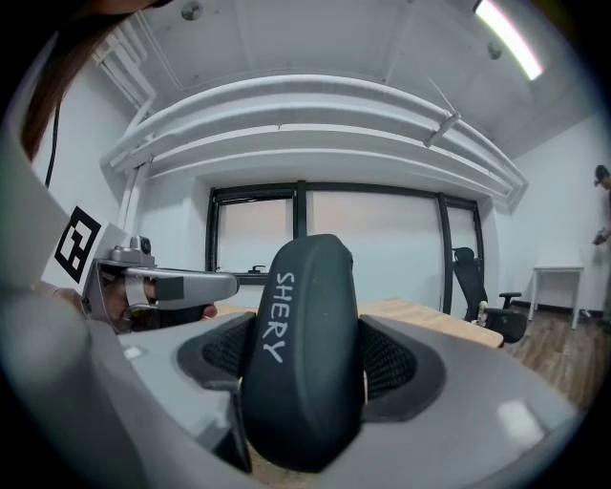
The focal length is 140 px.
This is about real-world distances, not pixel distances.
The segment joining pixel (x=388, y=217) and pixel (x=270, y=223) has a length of 1.200 meters.
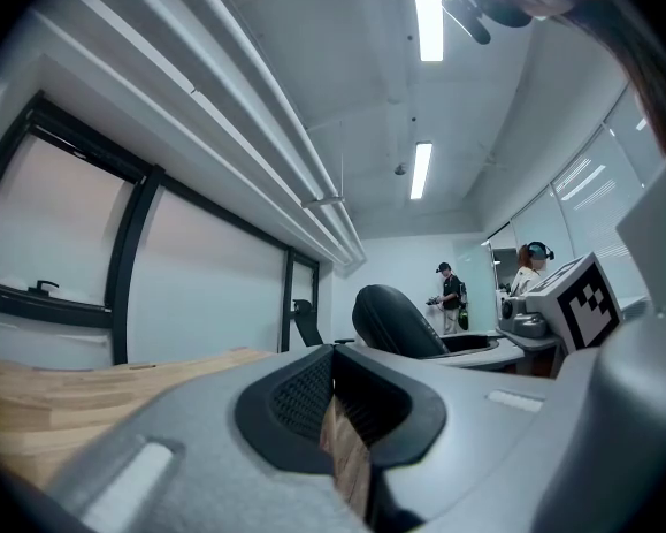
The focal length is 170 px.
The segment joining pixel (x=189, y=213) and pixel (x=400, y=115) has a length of 2.678 meters.
